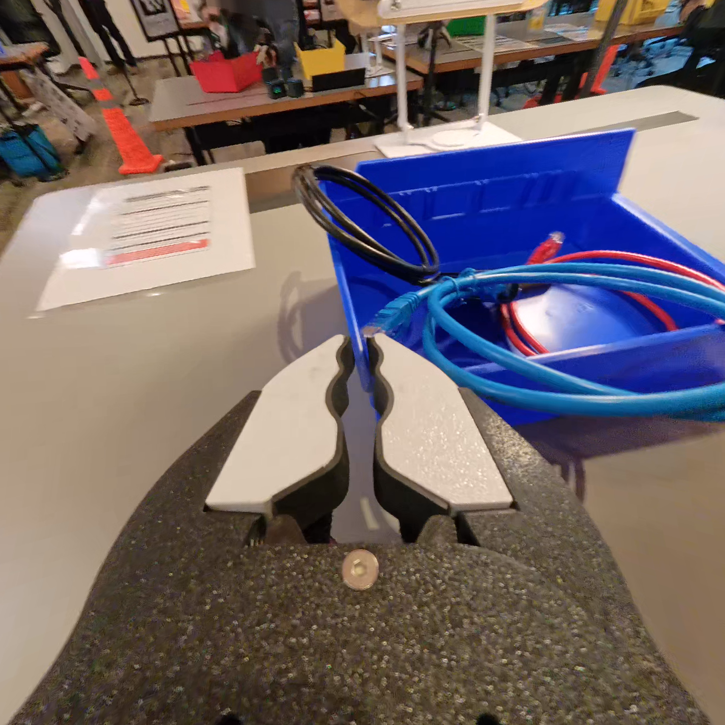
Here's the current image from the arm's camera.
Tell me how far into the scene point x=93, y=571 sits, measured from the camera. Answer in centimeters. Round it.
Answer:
17 cm.
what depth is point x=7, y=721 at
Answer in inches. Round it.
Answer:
5 in.
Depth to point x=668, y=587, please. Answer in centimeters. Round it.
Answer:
16 cm.
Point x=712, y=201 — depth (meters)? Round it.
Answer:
0.38 m.
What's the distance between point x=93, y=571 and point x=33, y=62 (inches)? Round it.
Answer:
173 in.
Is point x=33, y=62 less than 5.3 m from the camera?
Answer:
Yes.
